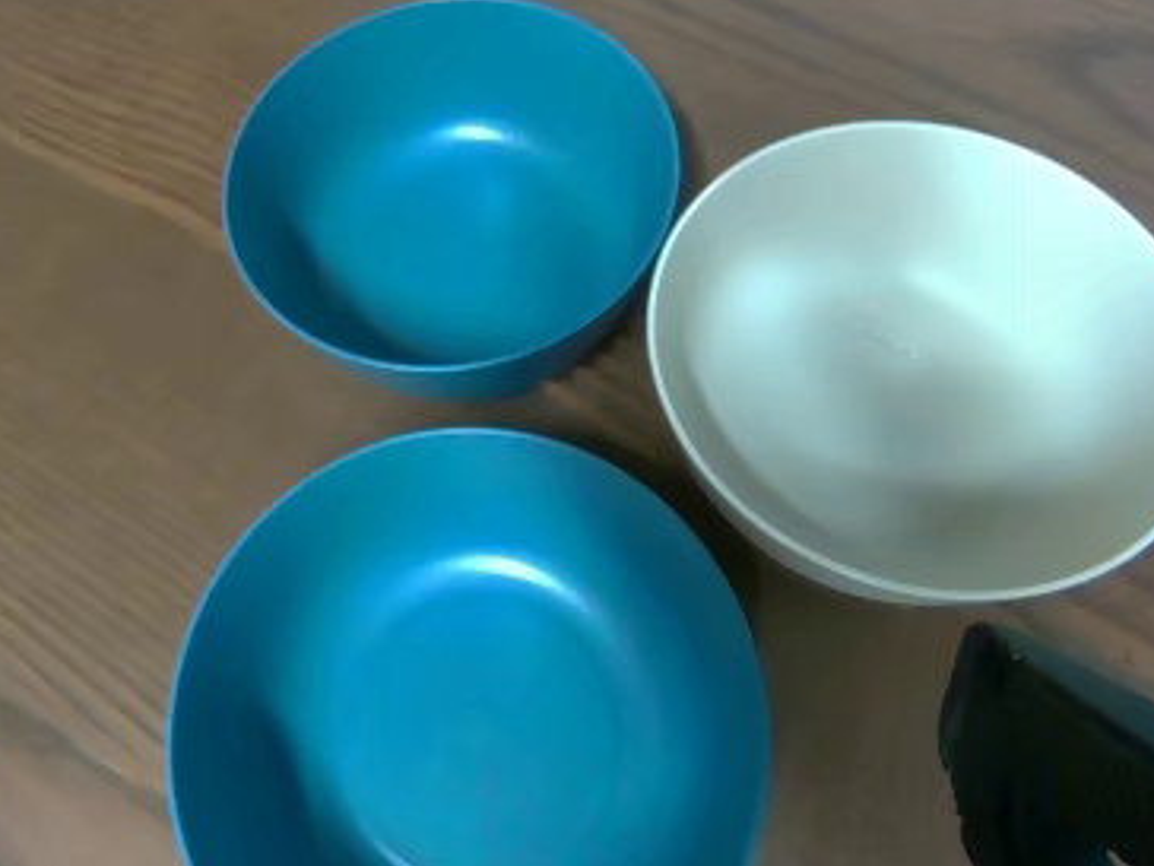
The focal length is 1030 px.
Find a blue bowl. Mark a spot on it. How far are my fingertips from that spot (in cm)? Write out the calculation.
Where the fingertips would meet: at (423, 687), depth: about 9.5 cm
Blue bowl: at (470, 718), depth: about 33.9 cm
Forward = object depth - fingertip depth = 33.9 - 9.5 = 24.4 cm
Right of the fingertips: about 1.3 cm
Down from the fingertips: about 9.7 cm
Total distance = sqrt(forward^2 + right^2 + down^2) = sqrt(24.4^2 + 1.3^2 + 9.7^2) = 26.3 cm
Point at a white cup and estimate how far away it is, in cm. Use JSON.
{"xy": [936, 369], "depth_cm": 38.3}
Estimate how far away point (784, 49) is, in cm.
46.8
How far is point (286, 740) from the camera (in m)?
0.335
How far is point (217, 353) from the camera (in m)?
0.426
